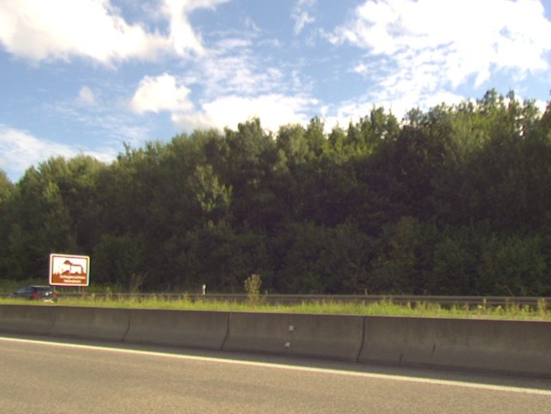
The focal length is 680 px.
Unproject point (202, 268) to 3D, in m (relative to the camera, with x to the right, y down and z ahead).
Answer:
(-6.66, 5.53, 62.54)

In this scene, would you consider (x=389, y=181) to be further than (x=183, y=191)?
No

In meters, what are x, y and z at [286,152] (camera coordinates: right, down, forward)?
(1.18, -5.37, 70.15)

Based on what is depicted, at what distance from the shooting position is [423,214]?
5747 centimetres

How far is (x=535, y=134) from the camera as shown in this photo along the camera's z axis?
4940cm

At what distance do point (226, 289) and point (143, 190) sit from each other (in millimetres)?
20577

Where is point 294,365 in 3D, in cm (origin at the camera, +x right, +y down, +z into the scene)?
(35, 279, 1216)

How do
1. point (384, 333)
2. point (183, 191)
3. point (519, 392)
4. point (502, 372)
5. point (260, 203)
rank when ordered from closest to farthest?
1. point (519, 392)
2. point (502, 372)
3. point (384, 333)
4. point (260, 203)
5. point (183, 191)

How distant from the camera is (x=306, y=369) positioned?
1134cm

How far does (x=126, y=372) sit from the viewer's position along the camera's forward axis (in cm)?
1130

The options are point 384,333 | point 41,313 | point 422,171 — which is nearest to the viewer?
point 384,333

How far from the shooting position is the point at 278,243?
59.3 meters

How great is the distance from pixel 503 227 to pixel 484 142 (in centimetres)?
626

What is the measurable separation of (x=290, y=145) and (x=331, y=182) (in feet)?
34.5

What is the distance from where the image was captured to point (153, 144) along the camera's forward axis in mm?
79983

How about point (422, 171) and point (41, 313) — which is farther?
point (422, 171)

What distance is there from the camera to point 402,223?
58607 millimetres

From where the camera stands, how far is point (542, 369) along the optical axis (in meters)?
9.72

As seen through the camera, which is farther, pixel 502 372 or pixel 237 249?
pixel 237 249

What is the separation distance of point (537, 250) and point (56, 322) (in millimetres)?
34831

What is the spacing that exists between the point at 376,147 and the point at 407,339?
58769 millimetres

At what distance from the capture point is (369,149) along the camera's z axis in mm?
69183

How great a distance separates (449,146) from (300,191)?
1398cm
